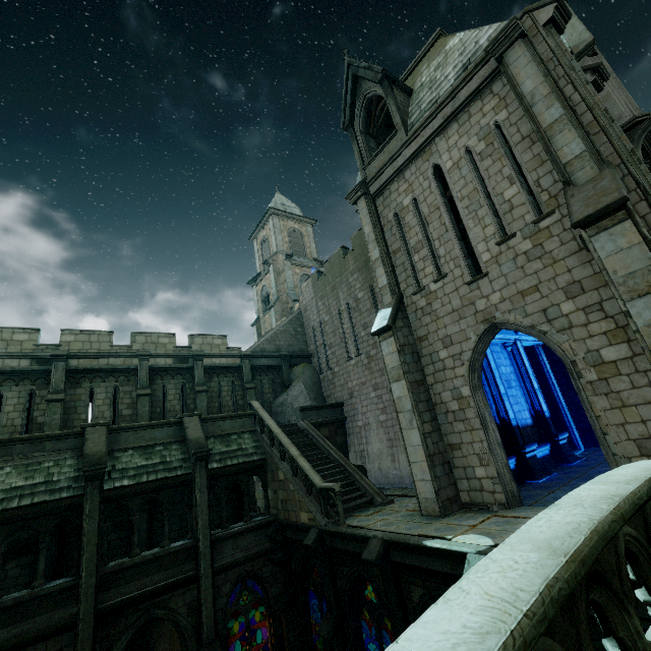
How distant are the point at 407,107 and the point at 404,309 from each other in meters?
8.81

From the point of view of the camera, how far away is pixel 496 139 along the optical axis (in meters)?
9.80

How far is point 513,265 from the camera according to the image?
924cm

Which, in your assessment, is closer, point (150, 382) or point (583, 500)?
point (583, 500)

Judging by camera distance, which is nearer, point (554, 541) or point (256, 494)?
point (554, 541)

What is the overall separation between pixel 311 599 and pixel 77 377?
14484mm

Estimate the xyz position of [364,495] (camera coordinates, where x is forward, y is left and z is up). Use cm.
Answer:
(1317, -158, -689)

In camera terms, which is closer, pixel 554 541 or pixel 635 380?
pixel 554 541

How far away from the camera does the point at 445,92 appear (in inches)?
449

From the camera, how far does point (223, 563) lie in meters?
12.2

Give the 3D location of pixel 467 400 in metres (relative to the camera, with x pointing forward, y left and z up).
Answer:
(10.16, -4.43, -2.33)

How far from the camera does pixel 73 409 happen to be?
15.3 metres

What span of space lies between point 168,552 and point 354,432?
10.3 meters

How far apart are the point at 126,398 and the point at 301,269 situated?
19549 mm

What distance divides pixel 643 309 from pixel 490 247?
4.25m

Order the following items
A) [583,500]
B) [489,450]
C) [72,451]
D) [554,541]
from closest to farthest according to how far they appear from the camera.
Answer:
[554,541]
[583,500]
[489,450]
[72,451]

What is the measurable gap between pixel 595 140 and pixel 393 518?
11.7m

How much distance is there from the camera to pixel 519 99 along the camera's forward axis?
9.01 meters

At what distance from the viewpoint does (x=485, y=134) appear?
1012cm

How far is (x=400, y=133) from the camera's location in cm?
1272

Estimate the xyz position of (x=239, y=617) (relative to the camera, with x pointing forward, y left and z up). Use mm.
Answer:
(19625, 5182, -17632)

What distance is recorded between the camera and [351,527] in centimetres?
1041

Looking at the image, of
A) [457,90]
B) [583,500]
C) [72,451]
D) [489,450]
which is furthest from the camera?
[72,451]
